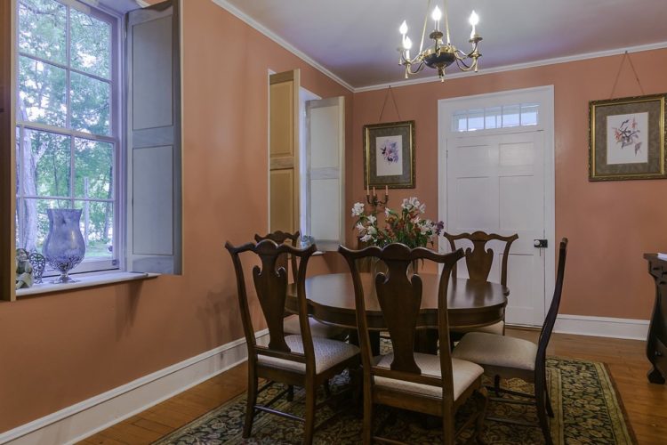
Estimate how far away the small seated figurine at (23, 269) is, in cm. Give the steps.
Opposite edges: (24, 249), (24, 288)
Actual size: about 18.3 cm
Apparent size = 288 - 249 = 39 px
Focal length: about 430 px
Distance = focal length * actual size / apparent size = 430 * 18.3 / 39 = 201.8 cm
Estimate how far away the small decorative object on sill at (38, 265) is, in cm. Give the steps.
Opposite edges: (35, 251), (41, 282)
Actual size: about 15.8 cm
Apparent size = sqrt((41 - 35)^2 + (282 - 251)^2) = 32 px
Distance = focal length * actual size / apparent size = 430 * 15.8 / 32 = 212.3 cm
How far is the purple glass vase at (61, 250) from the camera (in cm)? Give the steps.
Opposite edges: (63, 208), (63, 283)
Actual size: about 37.6 cm
Apparent size = 283 - 208 = 75 px
Distance = focal length * actual size / apparent size = 430 * 37.6 / 75 = 215.6 cm
